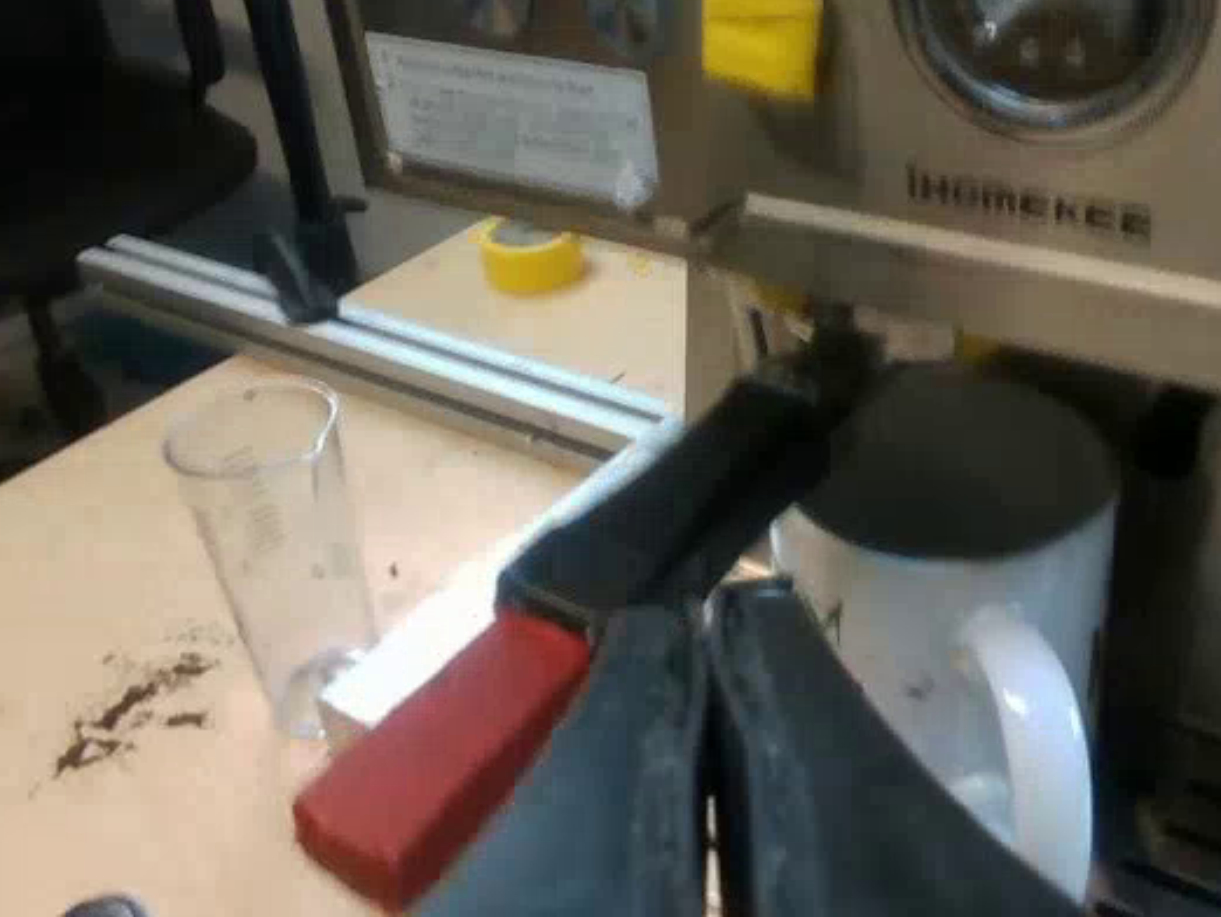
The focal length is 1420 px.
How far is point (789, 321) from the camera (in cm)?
29.1
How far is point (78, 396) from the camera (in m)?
1.658
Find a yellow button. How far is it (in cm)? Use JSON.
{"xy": [761, 3], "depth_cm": 22.5}
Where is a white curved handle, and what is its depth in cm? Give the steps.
Position in the image: (1025, 677)
Endpoints: (1009, 760), (1083, 739)
Size in pixels = sqrt((1083 - 1009)^2 + (760 - 739)^2) = 77 px
Real size ≈ 1.6 cm
Depth = focal length * real size / size in pixels = 1420 * 1.6 / 77 = 29.5 cm
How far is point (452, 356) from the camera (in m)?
0.659
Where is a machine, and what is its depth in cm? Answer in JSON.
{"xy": [1056, 80], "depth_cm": 20.9}
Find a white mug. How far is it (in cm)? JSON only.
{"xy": [948, 555], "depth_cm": 30.7}
